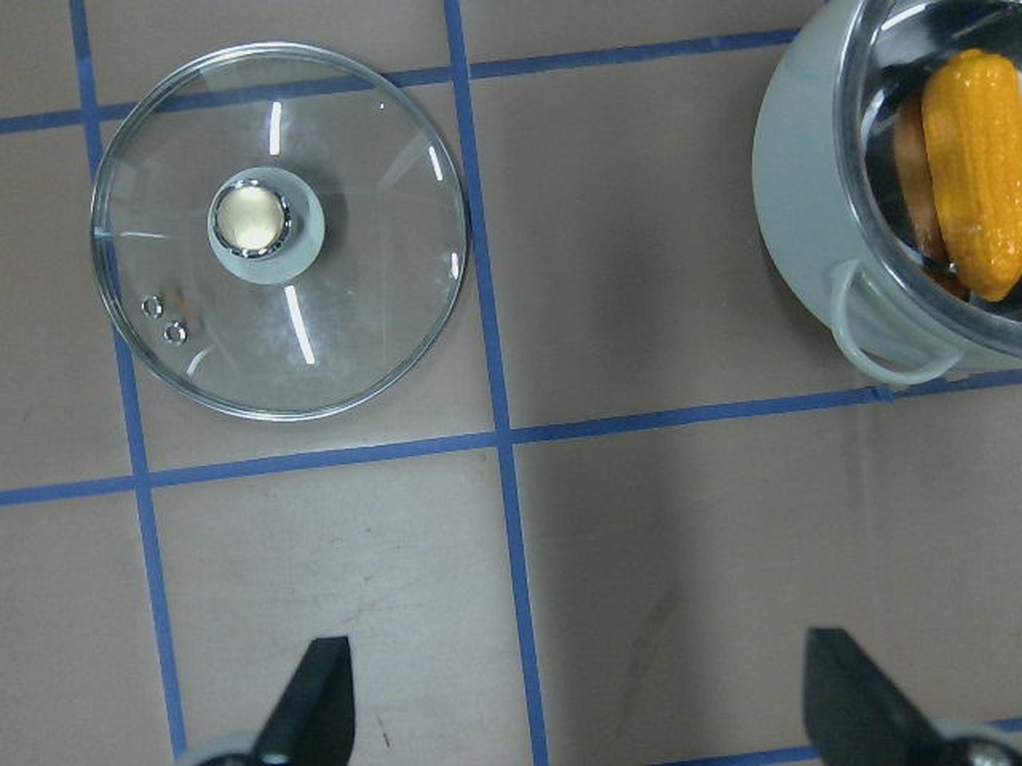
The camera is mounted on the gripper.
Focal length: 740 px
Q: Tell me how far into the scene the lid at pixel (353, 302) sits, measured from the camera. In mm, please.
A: 479
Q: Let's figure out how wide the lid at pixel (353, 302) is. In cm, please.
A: 24.1
